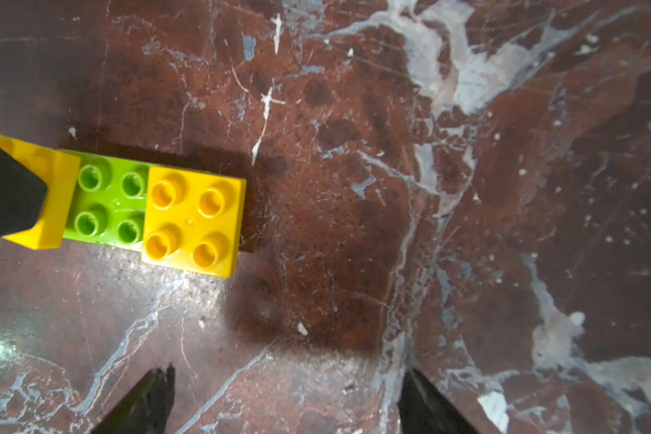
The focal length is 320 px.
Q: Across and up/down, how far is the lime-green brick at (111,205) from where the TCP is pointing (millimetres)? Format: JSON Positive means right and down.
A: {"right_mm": -62, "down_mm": -35}
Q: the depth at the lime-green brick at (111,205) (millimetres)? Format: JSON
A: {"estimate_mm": 114}
